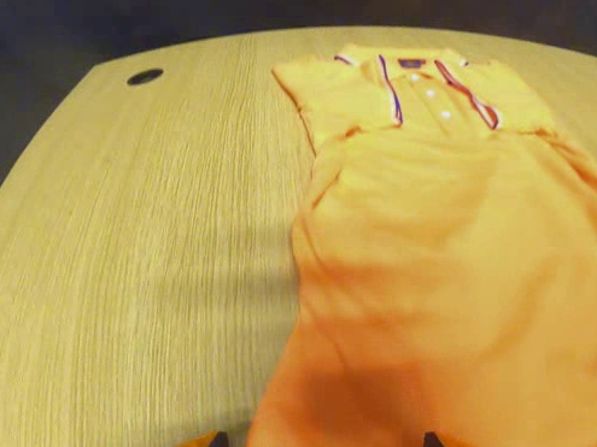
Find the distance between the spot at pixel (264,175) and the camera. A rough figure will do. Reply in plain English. The distance between the lens and the spot at pixel (264,175) is 339 millimetres.
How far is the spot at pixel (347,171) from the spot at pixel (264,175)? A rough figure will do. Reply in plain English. A string stretched from the spot at pixel (347,171) to the spot at pixel (264,175) would measure 73 millimetres.
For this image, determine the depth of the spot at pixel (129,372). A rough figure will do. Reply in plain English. The z-distance from the camera to the spot at pixel (129,372) is 217 millimetres.
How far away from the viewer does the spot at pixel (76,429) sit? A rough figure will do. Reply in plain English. Judging by eye, the spot at pixel (76,429) is 189 millimetres from the camera.
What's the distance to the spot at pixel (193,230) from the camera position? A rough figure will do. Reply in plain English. In this image, the depth of the spot at pixel (193,230) is roughly 300 millimetres.
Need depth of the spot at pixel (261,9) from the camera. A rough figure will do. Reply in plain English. The camera's distance to the spot at pixel (261,9) comes out to 565 millimetres.
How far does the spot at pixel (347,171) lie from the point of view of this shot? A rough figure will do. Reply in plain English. Relative to the camera, the spot at pixel (347,171) sits at a depth of 325 millimetres.
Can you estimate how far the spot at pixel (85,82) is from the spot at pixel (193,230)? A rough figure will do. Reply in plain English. The real-world distance between the spot at pixel (193,230) and the spot at pixel (85,82) is approximately 513 millimetres.
